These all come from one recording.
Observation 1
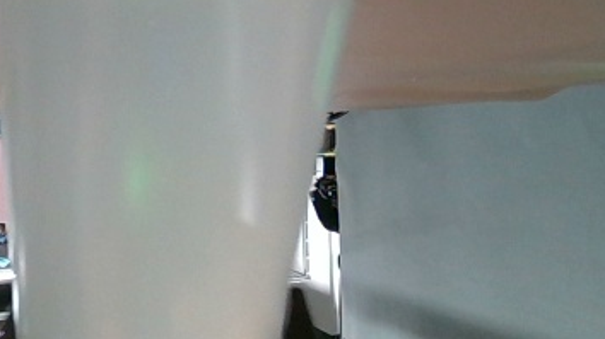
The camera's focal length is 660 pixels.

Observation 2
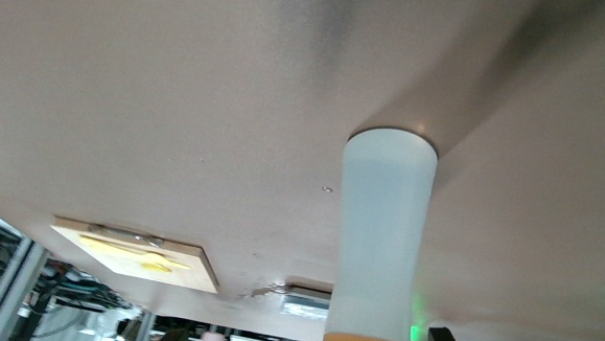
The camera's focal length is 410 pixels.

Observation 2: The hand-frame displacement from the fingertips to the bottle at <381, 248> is 4 cm to the right, 1 cm up and 9 cm forward.
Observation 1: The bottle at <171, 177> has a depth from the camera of 11 cm.
